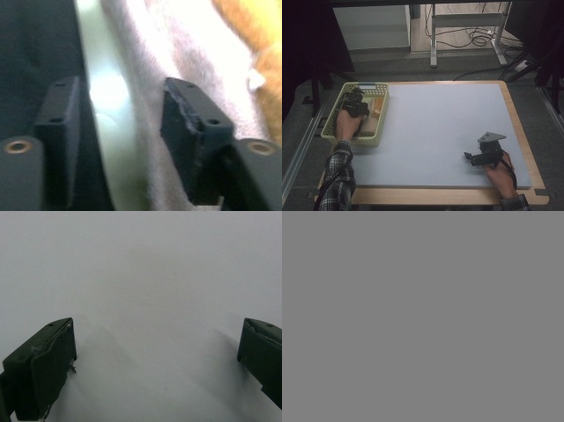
What is the distance between the camera and the pink cloth at x=168, y=62? In cm, please. Answer in a sentence. -> That's 11.1 centimeters.
Distance of pixel x=267, y=45 from the lens? In cm, please. Answer in a sentence. -> It's 12.1 centimeters away.
Looking at this photo, what's the depth of pixel x=4, y=1? In cm, please. Tell me briefly. -> 12.6 centimeters.
Please report the distance between the lens and pixel x=199, y=20. In cm, please. Tell me briefly. -> Looks like 12.3 centimeters.
Estimate the camera's range to pixel x=137, y=133. In cm, please. Tell me briefly. -> Estimated at 13.4 centimeters.
What's the spatial distance between pixel x=53, y=41 and the pink cloth at x=168, y=62? In cm, please. Answer in a sentence. -> I'd say 5.2 centimeters.
